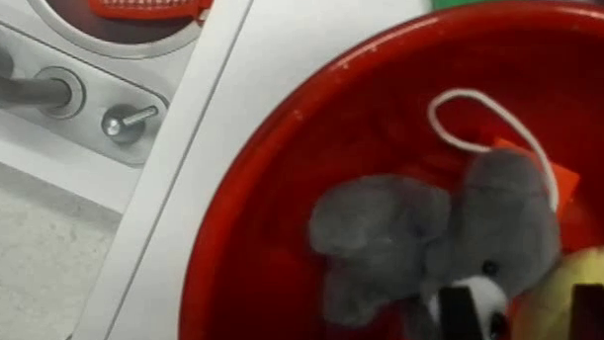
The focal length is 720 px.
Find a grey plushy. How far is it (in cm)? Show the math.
Pixel: (401, 246)
Opposite edges: (325, 280), (558, 231)
Apparent size = sqrt((558 - 325)**2 + (280 - 231)**2) = 238 px
Real size ~ 6.2 cm
Distance = focal length * real size / apparent size = 720 * 6.2 / 238 = 18.8 cm
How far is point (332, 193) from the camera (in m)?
0.186
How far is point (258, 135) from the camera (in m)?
0.157
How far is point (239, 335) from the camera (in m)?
0.181
